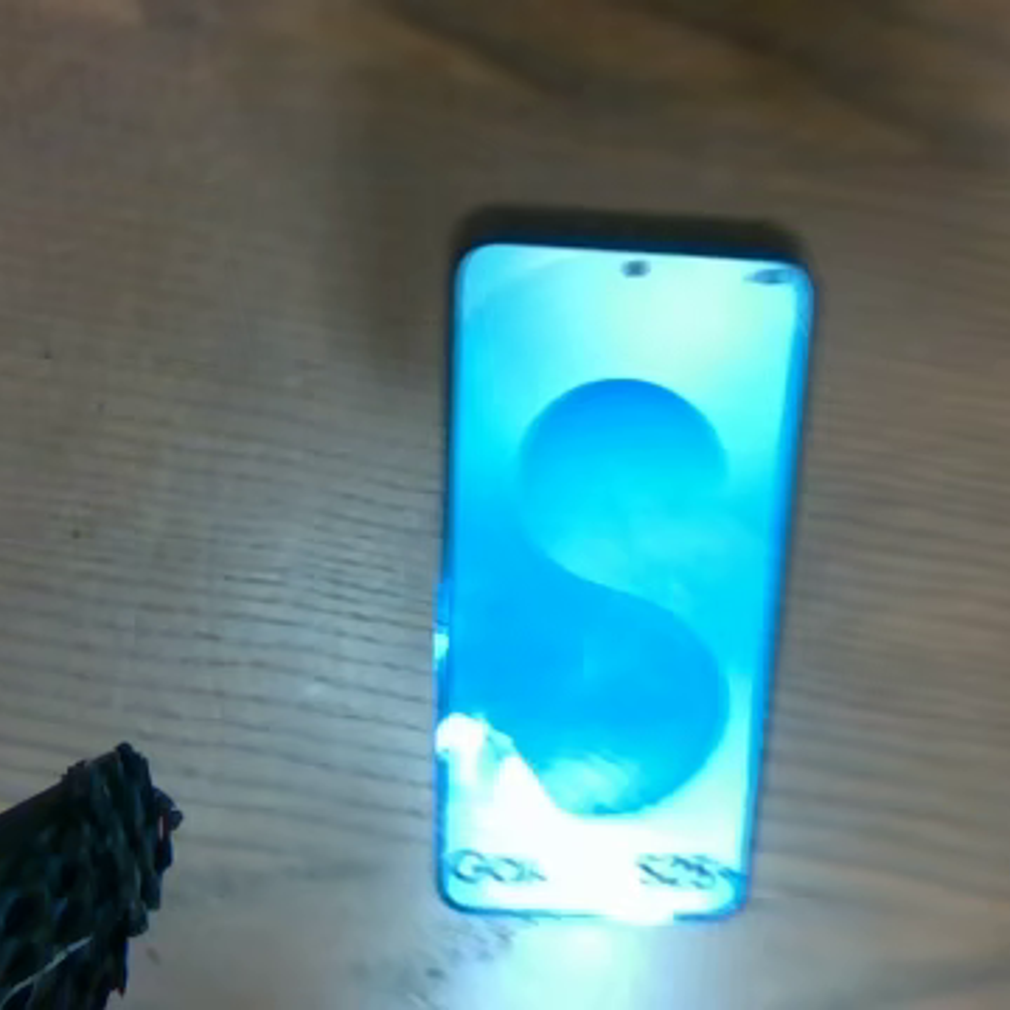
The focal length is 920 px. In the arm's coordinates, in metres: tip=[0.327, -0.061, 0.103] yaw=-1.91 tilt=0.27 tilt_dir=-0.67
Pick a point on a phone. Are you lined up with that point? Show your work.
Phone: at (629, 562)
Spot straight below the gripper: (544, 563)
Gap right in the image ≈ 0.019 m
Gap up in the image ≈ 0.000 m
Image right, in the arm's axes = (cos(yaw), sin(yaw)) = (cos(-1.91), sin(-1.91)) = (-0.333, -0.943)
Image up, in the arm's axes = (-sin(yaw), cos(yaw)) = (0.943, -0.333)
Move = gap right · image right + gap up · image up = 0.019 · (-0.333, -0.943) + 0.000 · (0.943, -0.333) = (-0.006, -0.018) m
Target = tip + move = (0.327, -0.061) + (-0.006, -0.018) = (0.321, -0.079) m
Distance to move = √((-0.006)² + (-0.018)²) = 0.019 m
Lined up (within 0.02 m)? 0.019 < 0.02, so yes
